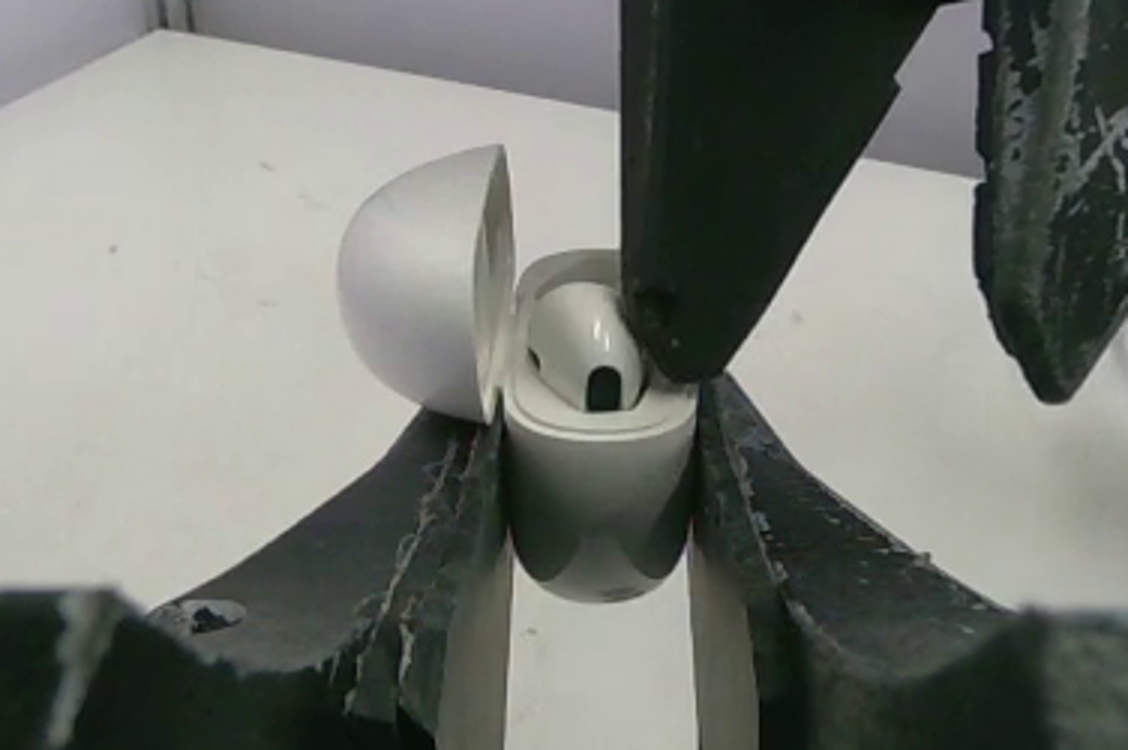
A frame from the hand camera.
Hey, how wide's the white earbud at x=586, y=355?
Answer: ~11 millimetres
